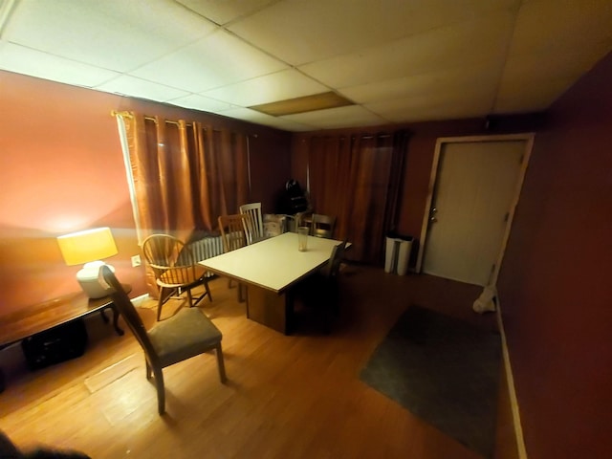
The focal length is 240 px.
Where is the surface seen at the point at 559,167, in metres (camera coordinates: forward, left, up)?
(1.64, -1.75, 0.42)

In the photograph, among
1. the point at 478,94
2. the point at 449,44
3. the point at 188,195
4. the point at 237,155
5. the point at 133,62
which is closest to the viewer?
the point at 449,44

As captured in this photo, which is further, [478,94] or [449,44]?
[478,94]

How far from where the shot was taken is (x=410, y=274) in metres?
3.62

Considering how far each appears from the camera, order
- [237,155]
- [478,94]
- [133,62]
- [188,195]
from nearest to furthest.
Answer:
[133,62]
[478,94]
[188,195]
[237,155]

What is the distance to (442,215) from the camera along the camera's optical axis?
3.41m

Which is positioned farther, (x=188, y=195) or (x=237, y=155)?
(x=237, y=155)

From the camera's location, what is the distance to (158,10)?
3.43ft

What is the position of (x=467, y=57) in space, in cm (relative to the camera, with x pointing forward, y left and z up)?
(138, -93, 99)

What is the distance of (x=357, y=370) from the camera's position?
1879 millimetres

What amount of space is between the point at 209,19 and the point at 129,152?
189 cm

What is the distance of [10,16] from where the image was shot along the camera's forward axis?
3.61 feet

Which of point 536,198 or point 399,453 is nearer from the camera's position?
point 399,453

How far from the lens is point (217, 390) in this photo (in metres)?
1.69

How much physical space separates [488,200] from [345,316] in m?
2.38

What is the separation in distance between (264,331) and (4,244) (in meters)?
2.16

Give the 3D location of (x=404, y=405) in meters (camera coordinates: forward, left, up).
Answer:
(1.61, -0.67, -1.19)

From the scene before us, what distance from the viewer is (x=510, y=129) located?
279cm

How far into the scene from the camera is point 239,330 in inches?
91.1

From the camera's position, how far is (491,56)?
1.36 meters

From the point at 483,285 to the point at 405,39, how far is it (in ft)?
10.9

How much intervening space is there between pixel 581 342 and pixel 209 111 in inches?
142

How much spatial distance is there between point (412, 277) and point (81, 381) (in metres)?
3.70
